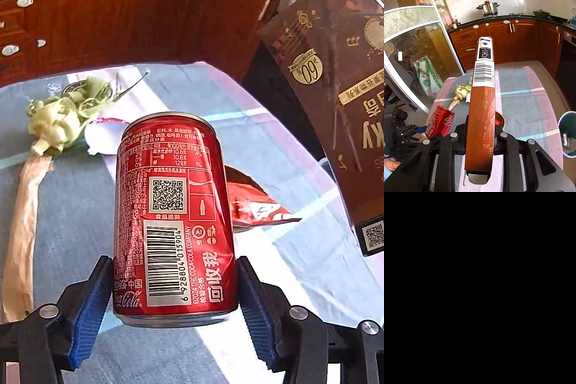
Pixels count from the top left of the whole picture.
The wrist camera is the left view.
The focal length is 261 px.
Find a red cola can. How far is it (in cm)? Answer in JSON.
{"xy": [174, 215], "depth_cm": 10.4}
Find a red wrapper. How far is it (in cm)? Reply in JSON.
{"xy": [254, 204], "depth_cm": 21.7}
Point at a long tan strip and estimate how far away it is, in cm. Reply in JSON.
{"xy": [23, 236], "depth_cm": 21.1}
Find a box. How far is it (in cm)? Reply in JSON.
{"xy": [375, 109], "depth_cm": 12.0}
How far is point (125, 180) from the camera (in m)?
0.116
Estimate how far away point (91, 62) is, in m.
1.158
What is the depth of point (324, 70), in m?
0.140
